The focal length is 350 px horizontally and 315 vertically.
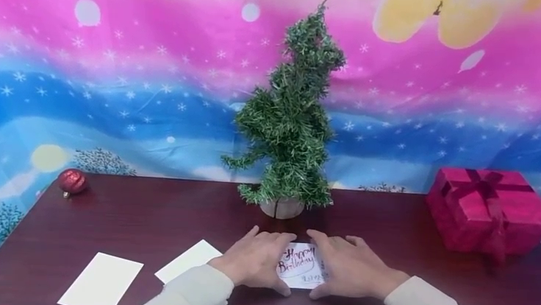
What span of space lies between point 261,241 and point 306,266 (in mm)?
106

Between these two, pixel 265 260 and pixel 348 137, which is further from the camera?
pixel 348 137

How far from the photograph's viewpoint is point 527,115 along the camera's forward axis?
25.02 inches

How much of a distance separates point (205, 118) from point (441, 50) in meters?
0.416

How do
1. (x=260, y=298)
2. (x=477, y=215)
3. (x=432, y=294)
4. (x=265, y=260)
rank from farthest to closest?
(x=477, y=215), (x=260, y=298), (x=265, y=260), (x=432, y=294)

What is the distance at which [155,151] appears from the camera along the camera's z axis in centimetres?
70.1

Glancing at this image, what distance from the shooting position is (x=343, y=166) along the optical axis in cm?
75.0

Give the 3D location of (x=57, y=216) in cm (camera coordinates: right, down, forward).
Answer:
(-42.3, 14.1, 65.5)

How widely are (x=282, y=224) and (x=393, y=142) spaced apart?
0.284m

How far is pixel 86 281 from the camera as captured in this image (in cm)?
52.3

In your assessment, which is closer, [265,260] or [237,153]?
[265,260]

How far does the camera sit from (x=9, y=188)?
615 millimetres

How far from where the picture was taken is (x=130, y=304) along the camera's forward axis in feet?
1.655

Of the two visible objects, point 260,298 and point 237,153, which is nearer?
point 260,298

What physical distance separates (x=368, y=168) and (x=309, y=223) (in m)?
0.189

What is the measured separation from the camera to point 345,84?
613 mm

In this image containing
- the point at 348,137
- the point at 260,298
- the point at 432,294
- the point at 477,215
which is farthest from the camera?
the point at 348,137

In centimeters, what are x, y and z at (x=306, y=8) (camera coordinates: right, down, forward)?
(5.3, -23.9, 56.0)

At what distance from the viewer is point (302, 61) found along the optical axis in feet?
1.630

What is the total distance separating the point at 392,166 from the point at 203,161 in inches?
15.77

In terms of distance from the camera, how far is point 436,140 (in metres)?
0.707

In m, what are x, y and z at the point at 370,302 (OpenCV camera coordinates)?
(0.161, 0.267, 0.533)

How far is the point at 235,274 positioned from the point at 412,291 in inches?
8.84
